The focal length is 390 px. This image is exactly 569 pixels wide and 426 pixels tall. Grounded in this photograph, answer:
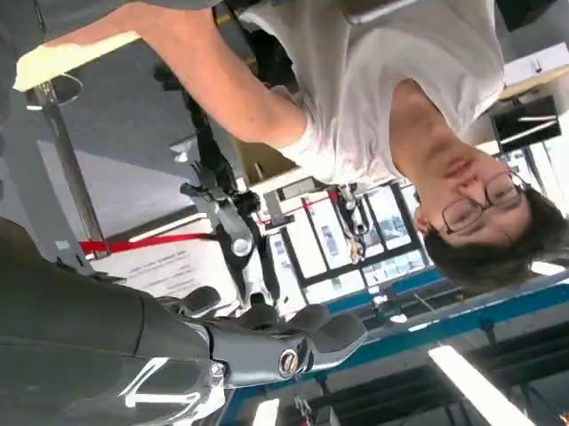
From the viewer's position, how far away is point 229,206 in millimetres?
1865

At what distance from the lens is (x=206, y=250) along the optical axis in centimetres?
795.5

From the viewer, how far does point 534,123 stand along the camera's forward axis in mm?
2842

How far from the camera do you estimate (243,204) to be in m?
1.977

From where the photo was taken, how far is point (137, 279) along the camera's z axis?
8.072m

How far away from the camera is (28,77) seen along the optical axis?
498 millimetres
